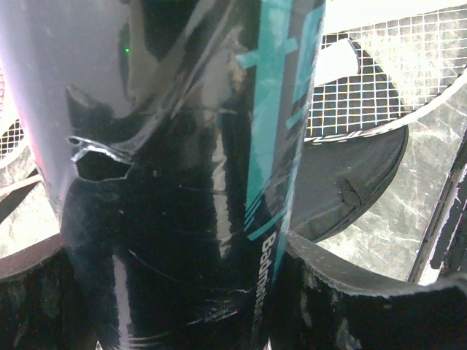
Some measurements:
Give the horizontal offset in the image from the fingertips to the black cover seen at x=347, y=169. Round it.
right: 13 cm

How much approach distance remains between the fingertips and the black cover seen at x=347, y=169? Round it.
9 cm

What is the current distance between the fingertips and the glossy dark tube? Round it.
10 cm

